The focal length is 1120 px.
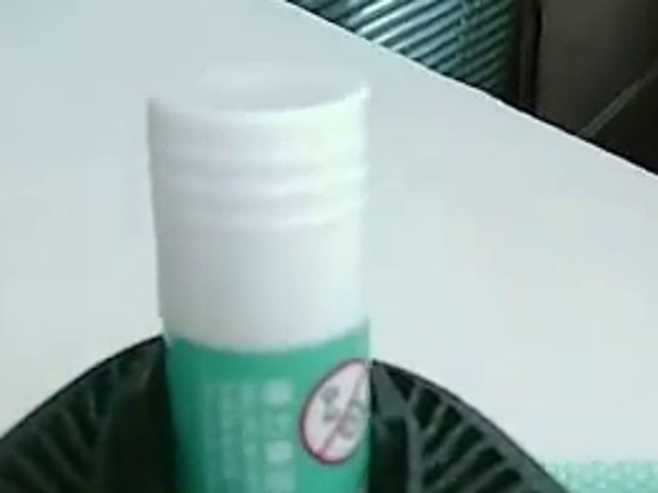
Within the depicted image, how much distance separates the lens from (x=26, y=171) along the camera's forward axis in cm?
52.8

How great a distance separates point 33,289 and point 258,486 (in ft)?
1.18

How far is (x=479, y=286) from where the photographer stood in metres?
0.48

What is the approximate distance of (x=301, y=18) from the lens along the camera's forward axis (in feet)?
2.13

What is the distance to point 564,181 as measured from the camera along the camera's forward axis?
54.1 cm

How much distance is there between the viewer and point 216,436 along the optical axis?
0.407ft

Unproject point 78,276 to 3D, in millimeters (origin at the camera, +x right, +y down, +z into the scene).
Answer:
(-105, 13, 473)

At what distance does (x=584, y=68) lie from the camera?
1.65 metres

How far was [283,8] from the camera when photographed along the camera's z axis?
660 mm

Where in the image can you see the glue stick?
(258, 171)

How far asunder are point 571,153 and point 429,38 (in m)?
0.80

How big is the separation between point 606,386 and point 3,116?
0.32 metres

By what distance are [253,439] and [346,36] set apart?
1.756 ft

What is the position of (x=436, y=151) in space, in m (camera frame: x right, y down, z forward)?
(0.053, -0.047, 0.555)

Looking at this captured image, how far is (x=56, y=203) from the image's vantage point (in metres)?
0.51
